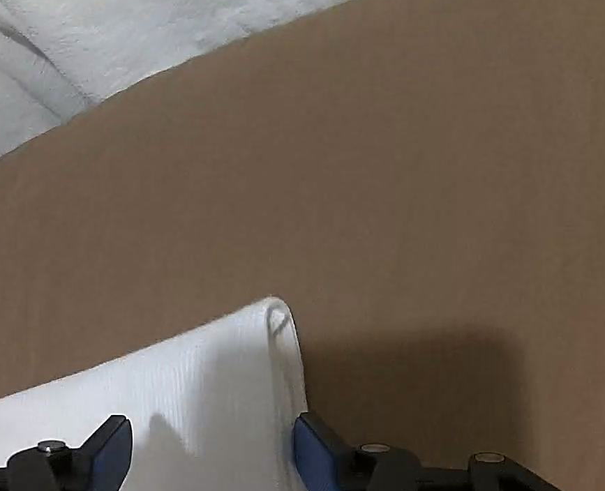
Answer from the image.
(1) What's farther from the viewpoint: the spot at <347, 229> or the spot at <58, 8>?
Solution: I think the spot at <58, 8>.
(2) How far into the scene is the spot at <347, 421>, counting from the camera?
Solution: I'd say 0.174 m.
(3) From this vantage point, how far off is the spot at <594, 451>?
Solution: Its depth is about 0.126 m.
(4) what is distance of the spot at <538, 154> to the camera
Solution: It's 0.204 m away.
